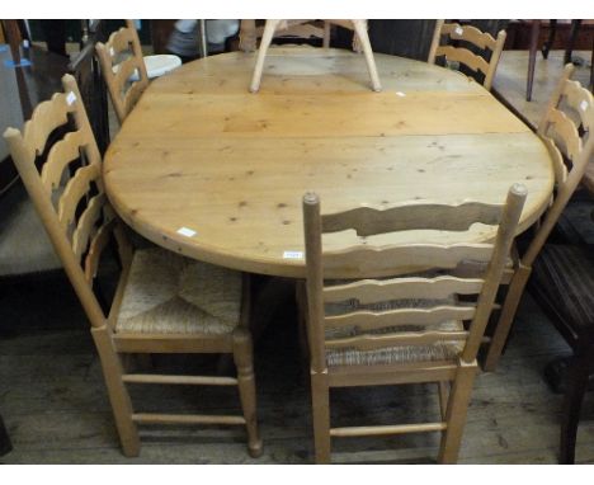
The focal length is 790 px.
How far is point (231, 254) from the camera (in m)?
1.839
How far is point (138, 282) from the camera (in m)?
2.208
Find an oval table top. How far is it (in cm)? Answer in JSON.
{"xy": [310, 142], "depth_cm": 230.1}
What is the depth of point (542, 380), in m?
2.552
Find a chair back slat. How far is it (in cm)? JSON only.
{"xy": [411, 217], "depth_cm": 166.0}
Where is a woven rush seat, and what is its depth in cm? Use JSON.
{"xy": [392, 351], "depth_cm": 201.6}
